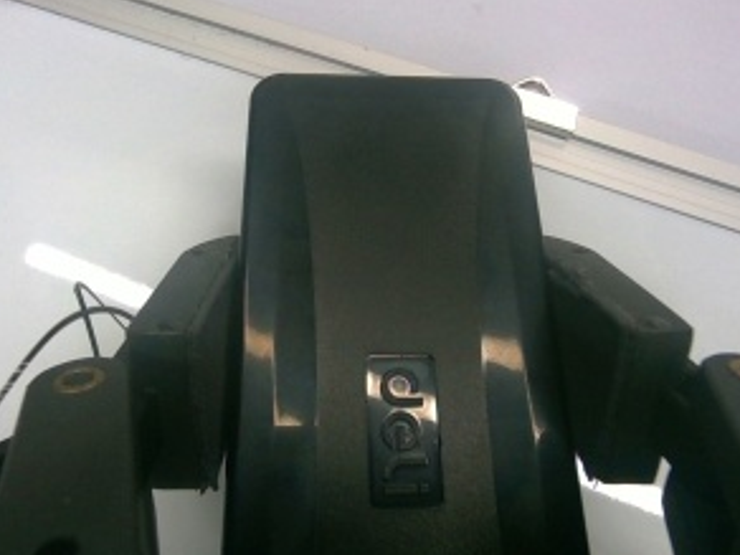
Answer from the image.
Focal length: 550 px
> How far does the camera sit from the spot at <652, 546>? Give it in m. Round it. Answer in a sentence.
The distance between the lens and the spot at <652, 546> is 0.10 m.
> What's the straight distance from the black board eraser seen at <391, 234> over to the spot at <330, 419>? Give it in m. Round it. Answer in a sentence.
Going straight from the black board eraser seen at <391, 234> to the spot at <330, 419> covers 0.03 m.
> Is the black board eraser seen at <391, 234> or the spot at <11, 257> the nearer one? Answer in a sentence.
Comparing the black board eraser seen at <391, 234> with the spot at <11, 257>, the nearer to the camera is the black board eraser seen at <391, 234>.
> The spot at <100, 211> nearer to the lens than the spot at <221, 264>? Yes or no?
no
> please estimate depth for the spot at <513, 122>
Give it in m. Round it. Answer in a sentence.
The camera is separated from the spot at <513, 122> by 0.10 m.
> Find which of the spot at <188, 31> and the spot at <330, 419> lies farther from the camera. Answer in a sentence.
Of the spot at <188, 31> and the spot at <330, 419>, the one farther from the camera is the spot at <188, 31>.
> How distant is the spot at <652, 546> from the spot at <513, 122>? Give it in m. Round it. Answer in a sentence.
The spot at <652, 546> lies at a distance from the spot at <513, 122> of about 0.08 m.
